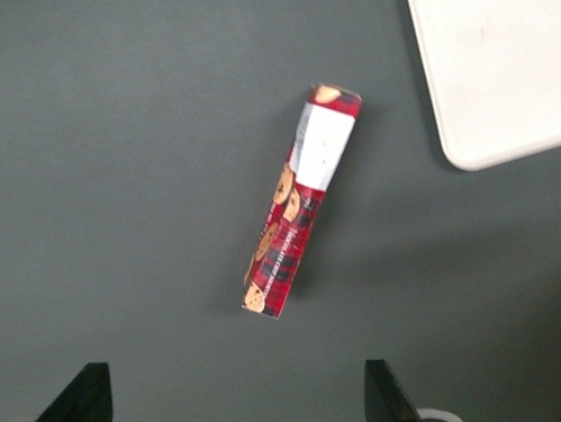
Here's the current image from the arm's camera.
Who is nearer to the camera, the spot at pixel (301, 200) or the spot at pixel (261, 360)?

spot at pixel (301, 200)

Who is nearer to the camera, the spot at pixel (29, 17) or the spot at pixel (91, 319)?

spot at pixel (29, 17)

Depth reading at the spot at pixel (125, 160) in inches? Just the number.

19.6

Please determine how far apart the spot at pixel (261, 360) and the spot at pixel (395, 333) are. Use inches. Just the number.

6.8

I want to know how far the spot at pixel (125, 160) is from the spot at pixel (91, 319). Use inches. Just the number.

8.3

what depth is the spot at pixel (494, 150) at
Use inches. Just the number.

19.2

